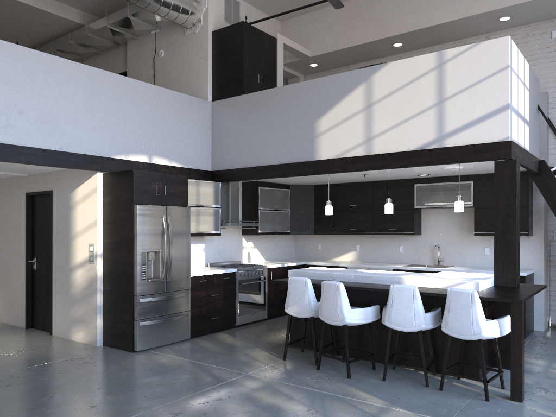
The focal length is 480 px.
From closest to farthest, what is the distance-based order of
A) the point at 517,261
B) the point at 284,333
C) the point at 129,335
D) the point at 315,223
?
the point at 517,261, the point at 129,335, the point at 284,333, the point at 315,223

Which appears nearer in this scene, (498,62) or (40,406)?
(40,406)

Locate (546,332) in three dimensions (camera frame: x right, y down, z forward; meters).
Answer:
(3.79, 1.65, 6.79)

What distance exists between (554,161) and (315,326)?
448cm

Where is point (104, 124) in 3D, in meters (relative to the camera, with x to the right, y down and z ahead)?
(-2.21, -1.17, 6.14)

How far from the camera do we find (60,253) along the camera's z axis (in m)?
6.57

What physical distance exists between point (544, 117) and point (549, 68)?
1.34 metres

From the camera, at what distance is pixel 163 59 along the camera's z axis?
837 cm

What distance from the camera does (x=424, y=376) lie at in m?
4.79

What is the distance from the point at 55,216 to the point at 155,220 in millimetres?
1738

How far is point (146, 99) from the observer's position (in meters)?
6.67

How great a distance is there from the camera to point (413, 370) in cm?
500

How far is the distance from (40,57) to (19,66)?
0.28m

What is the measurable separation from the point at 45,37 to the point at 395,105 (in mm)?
7242

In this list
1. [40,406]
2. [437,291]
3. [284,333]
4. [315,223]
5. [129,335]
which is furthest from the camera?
[315,223]

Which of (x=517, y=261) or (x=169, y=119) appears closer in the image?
(x=517, y=261)

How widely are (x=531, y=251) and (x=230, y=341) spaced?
4.50 meters

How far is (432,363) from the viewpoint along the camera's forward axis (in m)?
4.65

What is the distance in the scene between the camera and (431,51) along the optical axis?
829cm

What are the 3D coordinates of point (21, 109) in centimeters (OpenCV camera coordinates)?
(-283, -117, 532)

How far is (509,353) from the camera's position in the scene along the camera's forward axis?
5.00 m

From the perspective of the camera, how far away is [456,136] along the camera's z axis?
212 inches
